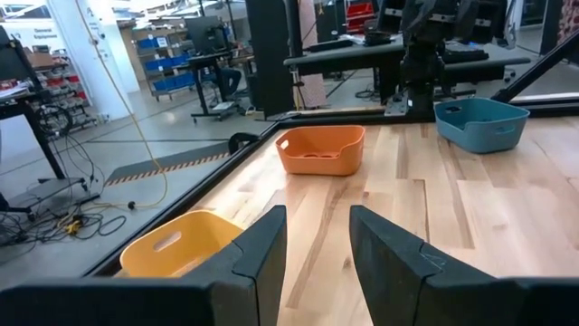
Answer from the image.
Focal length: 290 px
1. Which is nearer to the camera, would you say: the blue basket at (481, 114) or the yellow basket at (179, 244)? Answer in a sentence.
Comparing the blue basket at (481, 114) with the yellow basket at (179, 244), the nearer to the camera is the yellow basket.
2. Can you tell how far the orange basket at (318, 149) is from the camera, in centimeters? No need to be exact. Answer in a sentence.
The camera is separated from the orange basket at (318, 149) by 59 cm.
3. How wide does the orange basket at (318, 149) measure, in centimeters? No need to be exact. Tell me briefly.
The orange basket at (318, 149) is roughly 15 cm across.
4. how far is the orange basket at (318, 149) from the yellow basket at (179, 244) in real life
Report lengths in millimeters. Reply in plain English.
Straight-line distance, the yellow basket at (179, 244) to the orange basket at (318, 149): 337 mm.
